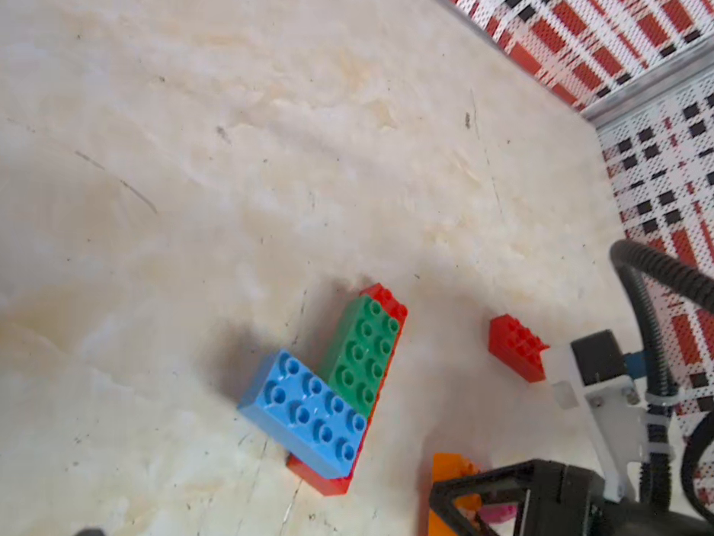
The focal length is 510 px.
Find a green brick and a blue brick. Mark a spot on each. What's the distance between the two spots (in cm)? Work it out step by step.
Green brick: pixel (353, 368), depth ≈ 28.8 cm
Blue brick: pixel (292, 406), depth ≈ 25.1 cm
Offset across the image ≈ 3.1 cm
Depth offset = 28.8 - 25.1 = 3.7 cm
Straight-line distance = sqrt(offset across the image^2 + depth offset^2) = sqrt(3.1^2 + 3.7^2) = 4.8 cm
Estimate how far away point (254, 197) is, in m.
0.328
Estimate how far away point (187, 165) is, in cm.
30.3
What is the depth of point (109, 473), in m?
0.226
